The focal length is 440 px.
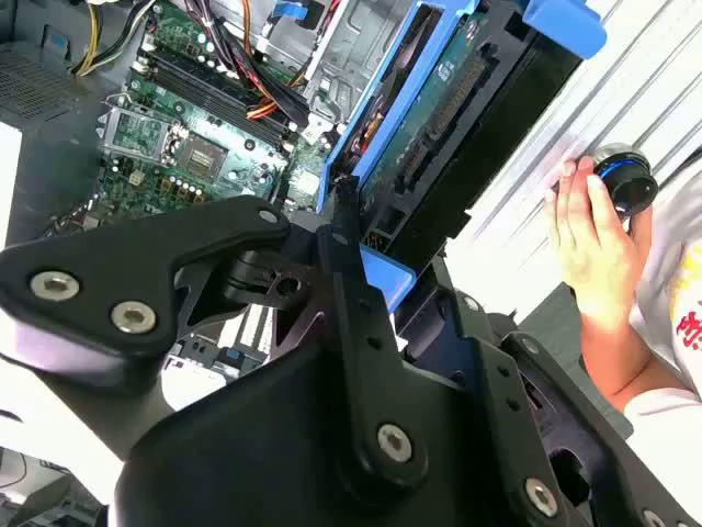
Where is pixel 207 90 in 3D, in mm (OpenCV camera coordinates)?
(-133, -161, 409)

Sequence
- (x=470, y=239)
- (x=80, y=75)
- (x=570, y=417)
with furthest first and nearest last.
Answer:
(x=470, y=239) > (x=80, y=75) > (x=570, y=417)

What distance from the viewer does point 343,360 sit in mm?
74

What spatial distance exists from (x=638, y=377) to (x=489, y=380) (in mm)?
689

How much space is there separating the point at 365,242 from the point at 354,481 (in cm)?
7.6

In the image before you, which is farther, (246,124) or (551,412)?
(246,124)

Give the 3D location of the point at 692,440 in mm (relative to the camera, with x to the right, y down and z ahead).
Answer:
(441, 230, 552)

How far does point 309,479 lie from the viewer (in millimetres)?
61

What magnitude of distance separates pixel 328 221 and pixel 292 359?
6.2cm

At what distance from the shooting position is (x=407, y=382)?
77mm

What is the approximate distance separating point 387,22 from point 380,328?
38.4 cm

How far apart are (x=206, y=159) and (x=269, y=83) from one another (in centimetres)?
13.8

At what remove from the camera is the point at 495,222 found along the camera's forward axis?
507 millimetres

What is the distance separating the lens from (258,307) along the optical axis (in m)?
0.515

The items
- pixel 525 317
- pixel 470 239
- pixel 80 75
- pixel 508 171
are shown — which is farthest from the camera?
pixel 525 317

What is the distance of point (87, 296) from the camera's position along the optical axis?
6.5 centimetres

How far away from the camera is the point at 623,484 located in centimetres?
8.1

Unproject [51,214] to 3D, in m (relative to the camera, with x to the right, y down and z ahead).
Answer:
(-0.280, -0.044, 0.405)

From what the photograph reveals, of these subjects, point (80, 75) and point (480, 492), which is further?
point (80, 75)

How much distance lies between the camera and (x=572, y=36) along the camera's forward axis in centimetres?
8.8

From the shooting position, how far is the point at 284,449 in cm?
6.3

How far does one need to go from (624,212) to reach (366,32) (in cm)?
31.4

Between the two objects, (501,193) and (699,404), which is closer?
(501,193)
